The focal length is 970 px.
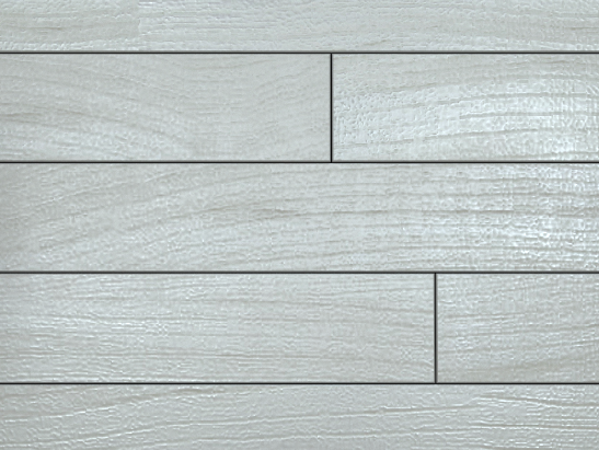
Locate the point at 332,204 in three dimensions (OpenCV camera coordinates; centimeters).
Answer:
(4, -2, 115)

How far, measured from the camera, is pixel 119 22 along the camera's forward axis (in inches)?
45.8

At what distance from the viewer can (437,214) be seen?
1.15 m

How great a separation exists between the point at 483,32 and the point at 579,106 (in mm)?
145

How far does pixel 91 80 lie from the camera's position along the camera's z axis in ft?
3.80

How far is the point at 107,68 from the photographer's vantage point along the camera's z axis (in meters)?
1.16

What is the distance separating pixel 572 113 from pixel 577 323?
25 centimetres

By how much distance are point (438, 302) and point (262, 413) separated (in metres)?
0.25

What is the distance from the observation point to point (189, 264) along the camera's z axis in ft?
3.75

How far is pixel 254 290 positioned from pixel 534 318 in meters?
0.33

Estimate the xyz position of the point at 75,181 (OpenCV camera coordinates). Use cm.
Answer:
(-27, -5, 115)

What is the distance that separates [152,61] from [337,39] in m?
0.22

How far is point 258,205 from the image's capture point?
115 cm

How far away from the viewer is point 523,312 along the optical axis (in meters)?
1.15

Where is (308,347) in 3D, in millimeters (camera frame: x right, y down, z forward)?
(10, 145, 1139)

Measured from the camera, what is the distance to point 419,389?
1.14 m

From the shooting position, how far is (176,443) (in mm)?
1128

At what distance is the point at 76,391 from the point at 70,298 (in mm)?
110
